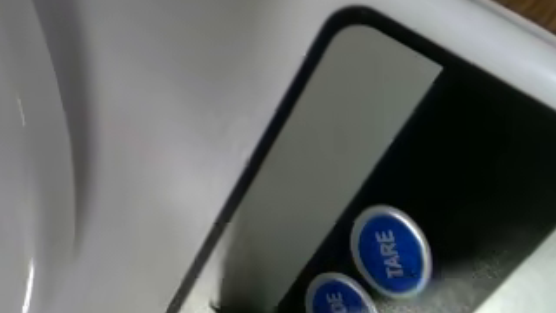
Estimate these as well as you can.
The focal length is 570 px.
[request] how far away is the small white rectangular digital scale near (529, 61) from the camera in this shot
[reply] 2.7 inches
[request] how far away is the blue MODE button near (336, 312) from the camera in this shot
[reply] 3.5 inches
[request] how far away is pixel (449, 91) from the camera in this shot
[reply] 2.8 inches
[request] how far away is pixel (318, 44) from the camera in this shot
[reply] 2.9 inches
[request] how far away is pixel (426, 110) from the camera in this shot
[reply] 2.9 inches
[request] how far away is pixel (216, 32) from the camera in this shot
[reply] 3.1 inches
